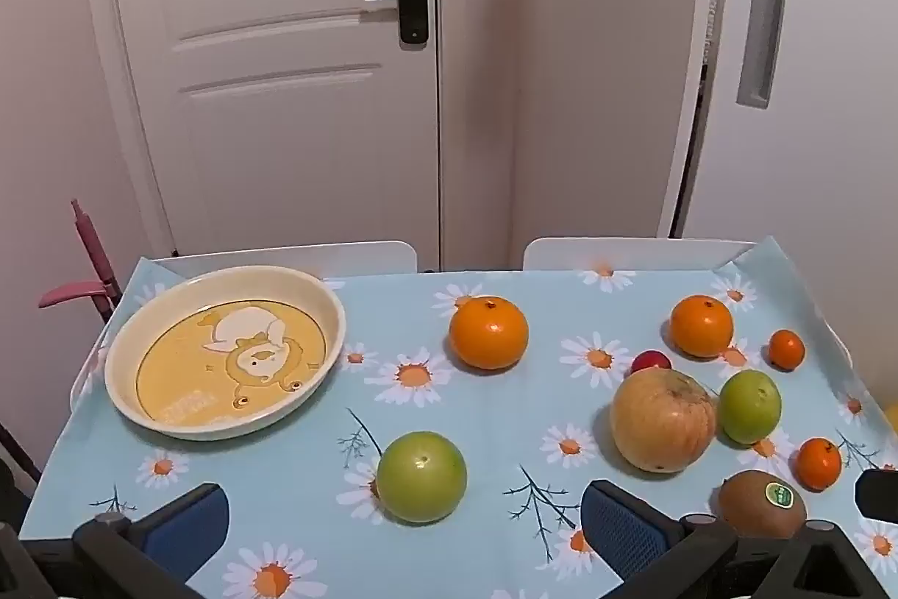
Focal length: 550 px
1. How broad is the green apple @ column 421, row 479?
Options: 5.2 centimeters | 1.7 centimeters | 3.0 centimeters
5.2 centimeters
2. Which is closer to the camera if you compare the cream bowl and the green apple @ column 421, row 479?
Options: the cream bowl | the green apple
the green apple
